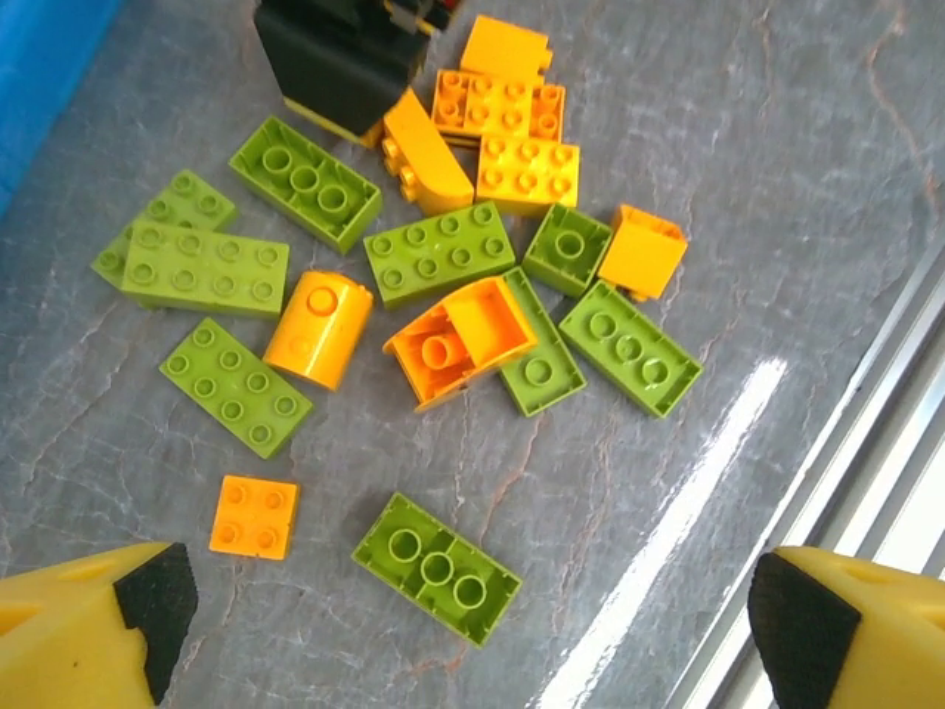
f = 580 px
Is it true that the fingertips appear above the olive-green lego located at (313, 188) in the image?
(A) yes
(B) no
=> B
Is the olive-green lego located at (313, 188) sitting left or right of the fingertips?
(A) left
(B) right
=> A
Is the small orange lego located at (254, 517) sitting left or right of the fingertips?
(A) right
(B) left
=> B
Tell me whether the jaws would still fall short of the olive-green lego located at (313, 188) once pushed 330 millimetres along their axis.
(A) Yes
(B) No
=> B
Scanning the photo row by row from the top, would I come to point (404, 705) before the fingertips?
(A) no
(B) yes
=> A
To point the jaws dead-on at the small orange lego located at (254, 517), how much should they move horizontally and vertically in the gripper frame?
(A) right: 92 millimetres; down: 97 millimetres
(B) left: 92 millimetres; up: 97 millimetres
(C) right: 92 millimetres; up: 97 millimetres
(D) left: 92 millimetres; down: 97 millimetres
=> D
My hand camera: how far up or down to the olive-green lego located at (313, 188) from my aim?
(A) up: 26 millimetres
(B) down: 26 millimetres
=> A
